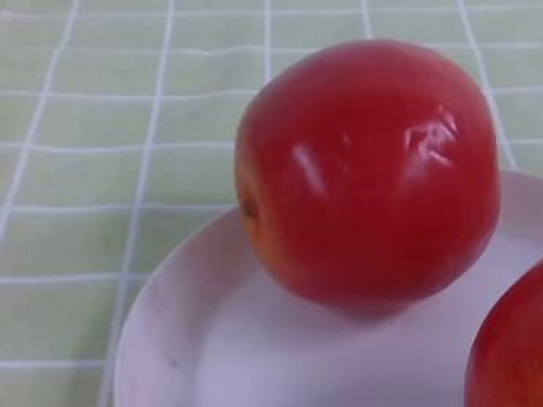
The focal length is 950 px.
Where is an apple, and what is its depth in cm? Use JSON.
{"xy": [369, 173], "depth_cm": 24.5}
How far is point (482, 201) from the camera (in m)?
0.26
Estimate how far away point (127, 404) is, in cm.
26.2
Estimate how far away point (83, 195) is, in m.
0.36
